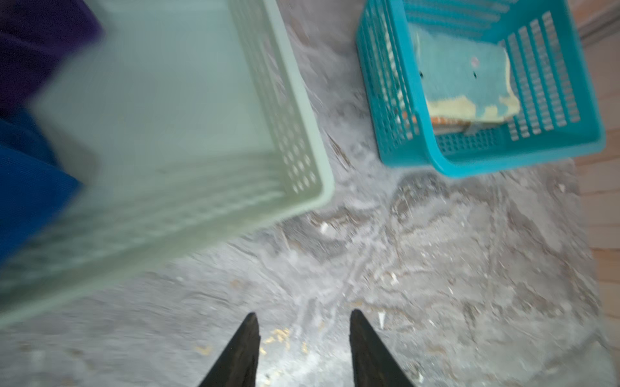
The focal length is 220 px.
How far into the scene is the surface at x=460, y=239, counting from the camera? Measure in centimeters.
Maybe 33.6cm.
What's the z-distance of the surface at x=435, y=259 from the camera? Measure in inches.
Depth: 12.4in.
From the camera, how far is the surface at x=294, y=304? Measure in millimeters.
Roughly 240mm.
